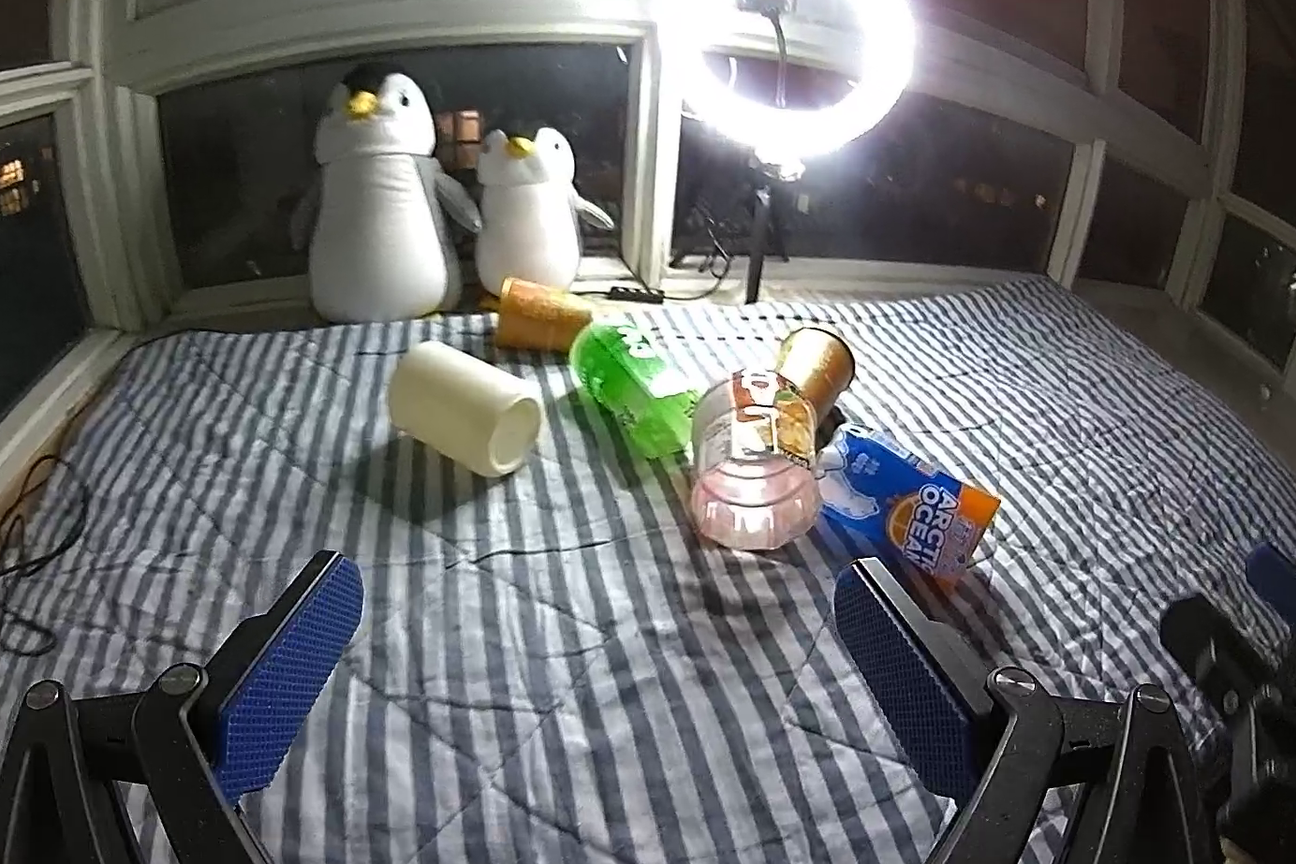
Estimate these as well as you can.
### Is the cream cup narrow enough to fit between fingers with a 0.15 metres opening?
Yes.

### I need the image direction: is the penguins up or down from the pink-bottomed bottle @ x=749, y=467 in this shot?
up

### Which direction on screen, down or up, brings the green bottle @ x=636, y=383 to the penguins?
up

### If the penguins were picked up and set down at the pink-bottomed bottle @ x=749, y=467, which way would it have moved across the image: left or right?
right

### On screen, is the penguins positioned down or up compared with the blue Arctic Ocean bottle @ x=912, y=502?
up

